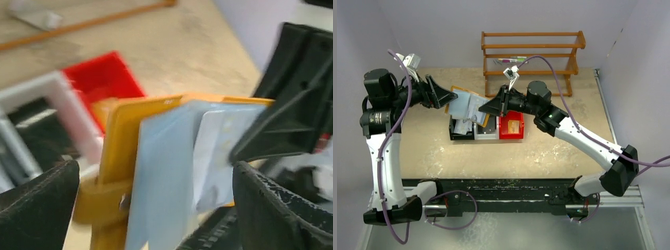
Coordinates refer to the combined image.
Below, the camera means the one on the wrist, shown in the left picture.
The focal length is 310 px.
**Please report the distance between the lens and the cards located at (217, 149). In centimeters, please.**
22.9 centimeters.

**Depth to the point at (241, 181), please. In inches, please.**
5.1 inches.

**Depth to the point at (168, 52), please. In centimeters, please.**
75.4 centimeters.

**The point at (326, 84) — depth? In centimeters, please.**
23.8 centimeters.

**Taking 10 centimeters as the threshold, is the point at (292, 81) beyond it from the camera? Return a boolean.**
True

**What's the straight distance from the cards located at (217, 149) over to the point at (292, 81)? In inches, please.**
3.3 inches.

